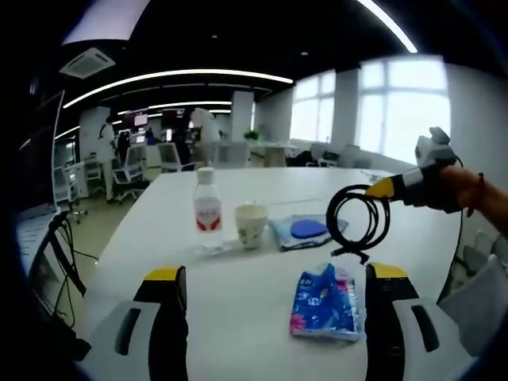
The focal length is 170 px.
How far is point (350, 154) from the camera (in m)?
2.128
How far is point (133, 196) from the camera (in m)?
2.152
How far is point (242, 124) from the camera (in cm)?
529.9
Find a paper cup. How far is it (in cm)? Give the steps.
Location: (251, 216)
Edges: (251, 204), (251, 248)
Apparent span = 248 - 204 = 44 px
True span ~ 9.9 cm
Distance from the camera = focal length * true span / apparent span = 170 * 9.9 / 44 = 38.2 cm
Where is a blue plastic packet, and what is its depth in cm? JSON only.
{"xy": [325, 311], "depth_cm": 19.6}
